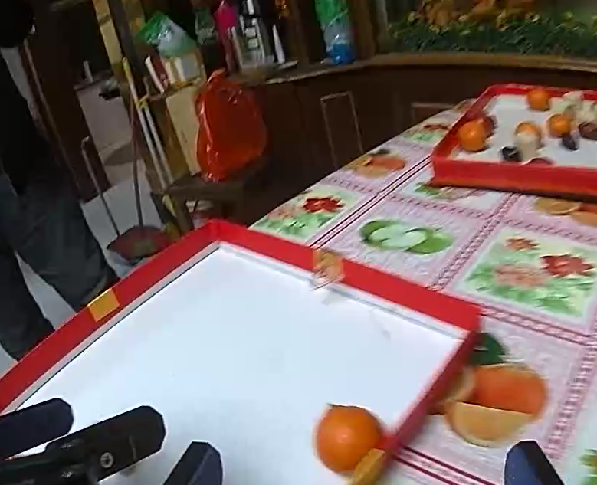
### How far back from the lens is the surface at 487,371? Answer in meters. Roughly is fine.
Maybe 0.25 m.

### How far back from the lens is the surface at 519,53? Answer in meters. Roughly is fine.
Maybe 1.14 m.

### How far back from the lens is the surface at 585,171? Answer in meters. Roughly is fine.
Maybe 0.36 m.

